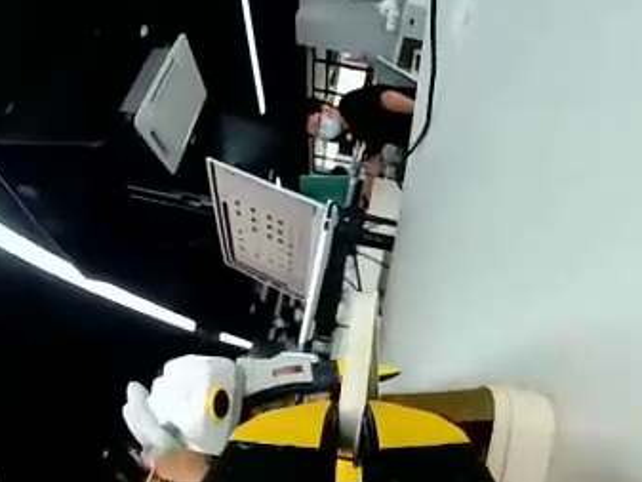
- depth from camera for the surface at x=399, y=50
A) 673.3 centimeters
B) 1378.6 centimeters
C) 328.8 centimeters
- C) 328.8 centimeters
- depth from camera for the surface at x=324, y=427
A) 5.2 centimeters
B) 9.6 centimeters
- B) 9.6 centimeters
- depth from camera for the surface at x=604, y=347
A) 11.8 centimeters
B) 6.4 centimeters
- A) 11.8 centimeters
- depth from camera for the surface at x=467, y=124
A) 41.6 centimeters
B) 70.2 centimeters
- A) 41.6 centimeters
- depth from camera for the surface at x=319, y=414
A) 32.3 centimeters
B) 22.1 centimeters
C) 10.3 centimeters
D) 15.1 centimeters
- C) 10.3 centimeters
- depth from camera for the surface at x=536, y=345
A) 5.2 centimeters
B) 9.5 centimeters
C) 2.8 centimeters
D) 17.5 centimeters
- D) 17.5 centimeters
- How far off is the surface at x=496, y=246 from whoever took this picture?
A) 26.3 centimeters
B) 104.6 centimeters
C) 52.5 centimeters
D) 13.2 centimeters
- A) 26.3 centimeters
- Taking depth into account, what's the distance between the surface at x=319, y=414 and the surface at x=536, y=345?
A) 26.9 centimeters
B) 3.0 centimeters
C) 6.2 centimeters
D) 12.9 centimeters
- D) 12.9 centimeters
